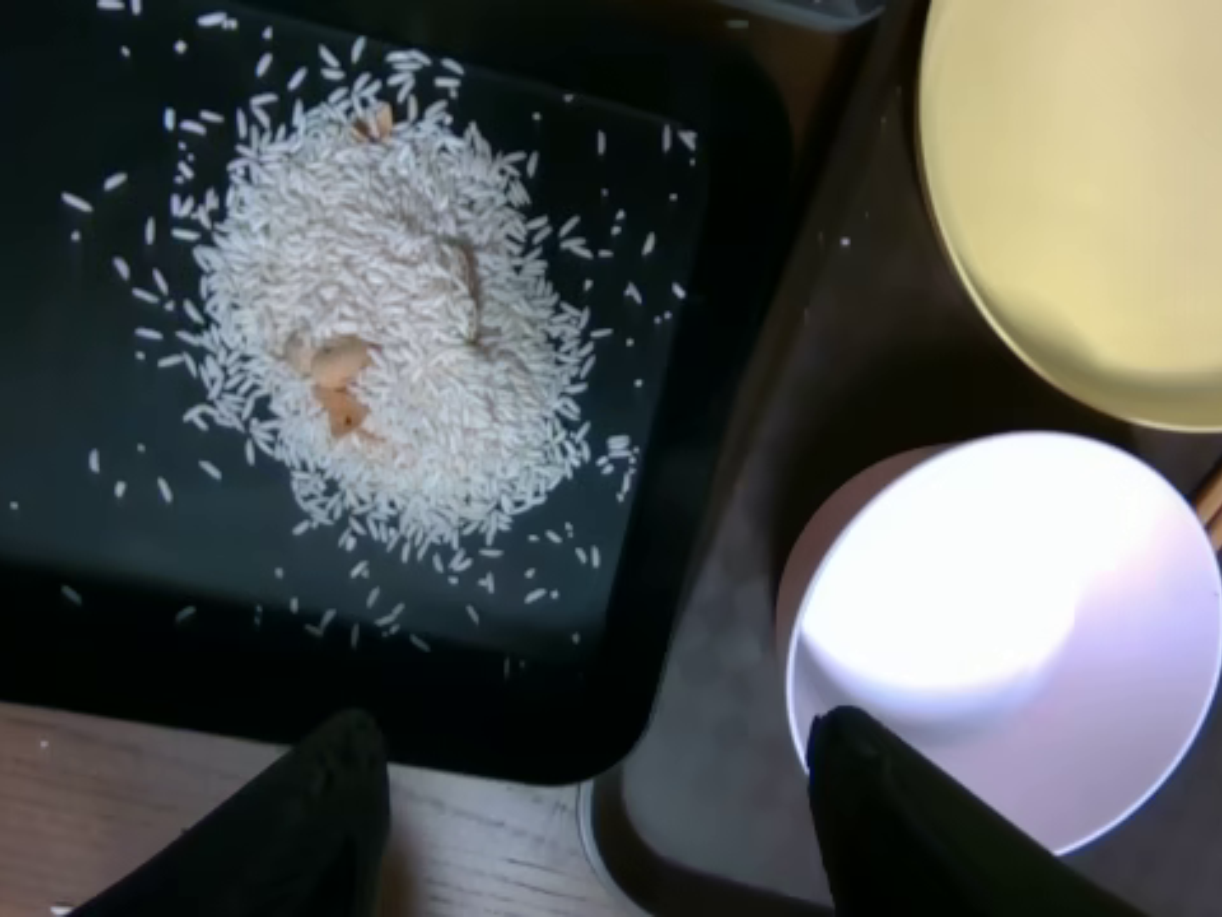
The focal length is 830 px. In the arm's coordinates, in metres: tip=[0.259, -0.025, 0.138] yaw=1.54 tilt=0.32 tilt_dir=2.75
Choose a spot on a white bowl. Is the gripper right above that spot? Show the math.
White bowl: pixel (1001, 594)
Where the gripper would land: (528, 500)
Error right in the picture: about 0.146 m
Error up in the picture: about -0.031 m
Picture right, in the arm's axes = (cos(yaw), sin(yaw)) = (cos(1.54), sin(1.54)) = (0.031, 1.000)
Picture up, in the arm's axes = (-sin(yaw), cos(yaw)) = (-1.000, 0.031)
Move = error right * picture right + error up * picture up = 0.146 * (0.031, 1.000) + (-0.031) * (-1.000, 0.031) = (0.036, 0.145) m
Goal = tip + move = (0.259, -0.025) + (0.036, 0.145) = (0.295, 0.120) m
Distance to move = sqrt(0.036^2 + 0.145^2) = 0.149 m
Lined up (within 0.02 m)? 0.149 >= 0.02, so no
